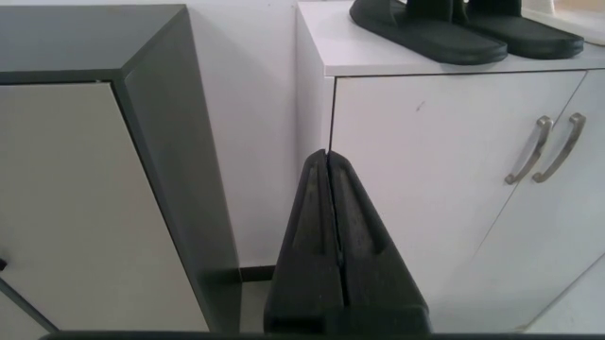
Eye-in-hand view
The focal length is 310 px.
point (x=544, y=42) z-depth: 301mm
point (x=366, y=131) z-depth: 366mm
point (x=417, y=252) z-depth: 521mm
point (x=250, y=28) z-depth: 532mm
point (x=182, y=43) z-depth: 461mm
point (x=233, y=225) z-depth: 832mm
